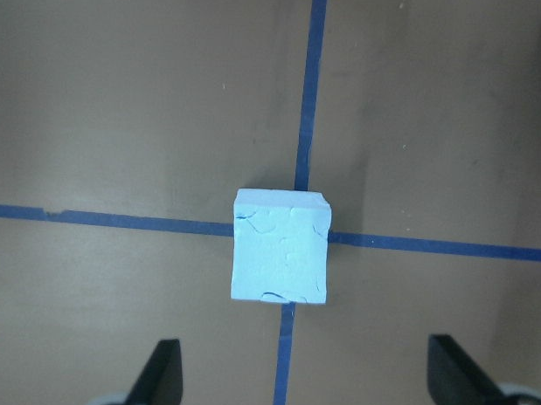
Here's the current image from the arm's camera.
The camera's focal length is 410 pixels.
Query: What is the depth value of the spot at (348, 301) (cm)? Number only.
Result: 31.4
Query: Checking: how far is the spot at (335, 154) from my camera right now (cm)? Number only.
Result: 29.2
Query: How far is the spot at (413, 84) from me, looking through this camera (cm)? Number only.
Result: 28.2
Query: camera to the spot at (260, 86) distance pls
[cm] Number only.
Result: 28.3
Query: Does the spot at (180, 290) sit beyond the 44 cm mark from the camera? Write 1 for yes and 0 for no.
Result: 0
